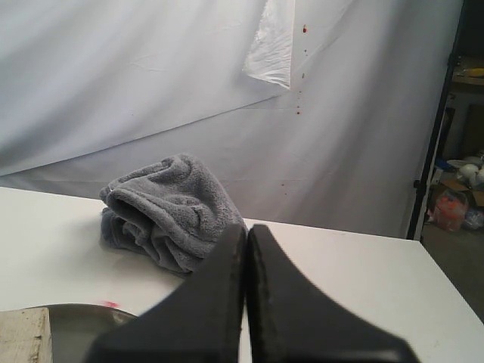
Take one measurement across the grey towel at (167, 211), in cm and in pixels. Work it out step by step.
Physical size ≈ 17.0 cm
Edges: (127, 248), (210, 173)
Size in pixels = √((210 - 127)² + (248 - 173)²) = 112 px
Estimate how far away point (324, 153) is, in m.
1.257
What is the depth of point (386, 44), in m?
1.144
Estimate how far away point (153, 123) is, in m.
1.218
